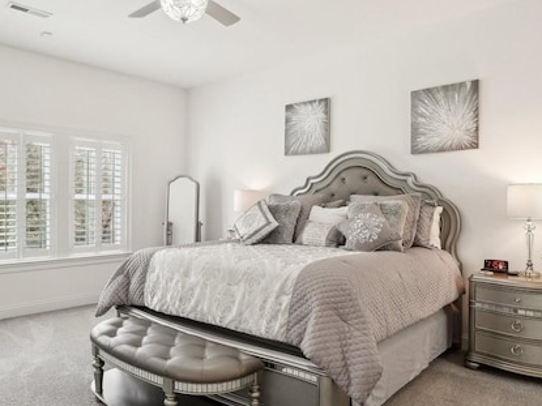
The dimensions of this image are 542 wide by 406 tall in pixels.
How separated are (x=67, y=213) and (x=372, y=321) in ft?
13.1

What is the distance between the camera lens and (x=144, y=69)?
213 inches

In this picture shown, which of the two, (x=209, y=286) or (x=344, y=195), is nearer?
(x=209, y=286)

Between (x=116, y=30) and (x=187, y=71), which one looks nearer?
(x=116, y=30)

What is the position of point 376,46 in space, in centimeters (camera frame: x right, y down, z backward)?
(104, -155, -450)

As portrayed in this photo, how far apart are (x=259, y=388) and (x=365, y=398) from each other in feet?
1.80

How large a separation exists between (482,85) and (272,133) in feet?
7.64

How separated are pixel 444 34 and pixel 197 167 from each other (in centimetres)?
354

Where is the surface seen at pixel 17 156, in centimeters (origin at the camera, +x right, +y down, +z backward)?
(-274, -51, -467)

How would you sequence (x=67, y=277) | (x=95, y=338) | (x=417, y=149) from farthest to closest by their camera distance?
(x=67, y=277), (x=417, y=149), (x=95, y=338)

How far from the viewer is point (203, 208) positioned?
20.3 feet

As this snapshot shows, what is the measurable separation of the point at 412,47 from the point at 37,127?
3969mm

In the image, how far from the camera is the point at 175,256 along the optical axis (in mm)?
3114

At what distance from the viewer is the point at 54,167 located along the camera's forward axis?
4963mm

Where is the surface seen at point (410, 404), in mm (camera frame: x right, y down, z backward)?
(853, 1234, -2807)

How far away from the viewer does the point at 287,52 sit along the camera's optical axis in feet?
16.0

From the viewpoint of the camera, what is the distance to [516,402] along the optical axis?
114 inches

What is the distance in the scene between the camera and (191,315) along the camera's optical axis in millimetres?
2877

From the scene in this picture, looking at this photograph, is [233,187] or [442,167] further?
[233,187]

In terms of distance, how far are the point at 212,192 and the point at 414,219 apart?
3130 millimetres

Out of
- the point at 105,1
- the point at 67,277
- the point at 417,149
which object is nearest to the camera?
the point at 105,1

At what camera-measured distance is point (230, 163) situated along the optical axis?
5.86 m

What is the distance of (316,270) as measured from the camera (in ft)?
8.02
